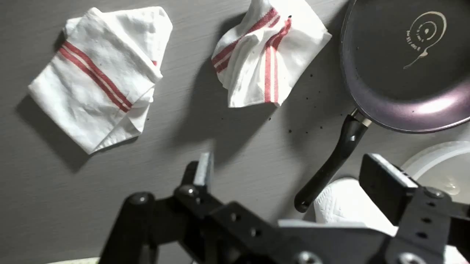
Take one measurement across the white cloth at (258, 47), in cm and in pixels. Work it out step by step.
True size ≈ 12.8 cm
Edge pixels: (232, 28), (299, 77)
Size in the image = √((299 - 232)² + (77 - 28)²) = 83 px
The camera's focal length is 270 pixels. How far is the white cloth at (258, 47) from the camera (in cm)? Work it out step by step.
Depth = focal length × true size / size in the image = 270 × 12.8 / 83 = 41.6 cm
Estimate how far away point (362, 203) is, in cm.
45.0
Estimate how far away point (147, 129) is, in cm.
49.2
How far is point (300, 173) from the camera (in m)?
0.535
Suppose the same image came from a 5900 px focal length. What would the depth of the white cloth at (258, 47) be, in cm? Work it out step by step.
Depth = focal length × true size / size in the image = 5900 × 12.8 / 83 = 909.9 cm
